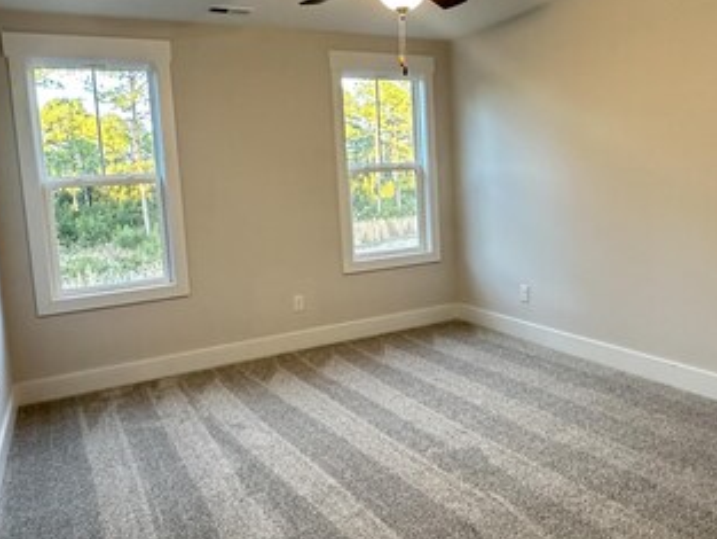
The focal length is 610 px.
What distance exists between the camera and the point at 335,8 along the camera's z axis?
3.74m

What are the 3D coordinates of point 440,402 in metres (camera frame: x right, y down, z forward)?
(0.47, 0.73, 3.42)

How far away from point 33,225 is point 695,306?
12.6 ft

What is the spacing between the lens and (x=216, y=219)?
4201 millimetres

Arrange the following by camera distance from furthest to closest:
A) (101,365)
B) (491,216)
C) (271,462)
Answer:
(491,216) > (101,365) > (271,462)

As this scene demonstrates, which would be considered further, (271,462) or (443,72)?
(443,72)

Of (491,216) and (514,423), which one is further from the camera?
(491,216)

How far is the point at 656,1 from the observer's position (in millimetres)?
3194

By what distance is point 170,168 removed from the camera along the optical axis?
3982 mm

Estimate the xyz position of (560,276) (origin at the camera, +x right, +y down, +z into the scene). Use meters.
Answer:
(1.39, 0.04, 4.14)

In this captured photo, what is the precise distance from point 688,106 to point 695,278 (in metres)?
0.92

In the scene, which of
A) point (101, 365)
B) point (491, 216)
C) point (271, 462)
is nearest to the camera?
point (271, 462)

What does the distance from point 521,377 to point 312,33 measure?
2779mm

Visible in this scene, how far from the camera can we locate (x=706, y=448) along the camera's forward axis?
273 centimetres

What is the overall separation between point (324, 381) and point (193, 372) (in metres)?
0.97

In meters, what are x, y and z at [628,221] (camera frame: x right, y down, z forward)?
(1.62, -0.30, 3.59)

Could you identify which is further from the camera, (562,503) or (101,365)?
(101,365)

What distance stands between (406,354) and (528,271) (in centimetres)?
107

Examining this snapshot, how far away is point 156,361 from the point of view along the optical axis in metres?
4.12

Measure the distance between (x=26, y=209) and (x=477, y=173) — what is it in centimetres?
315

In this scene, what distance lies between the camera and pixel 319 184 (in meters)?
4.50

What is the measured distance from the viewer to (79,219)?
153 inches

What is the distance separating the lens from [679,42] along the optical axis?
10.2 ft
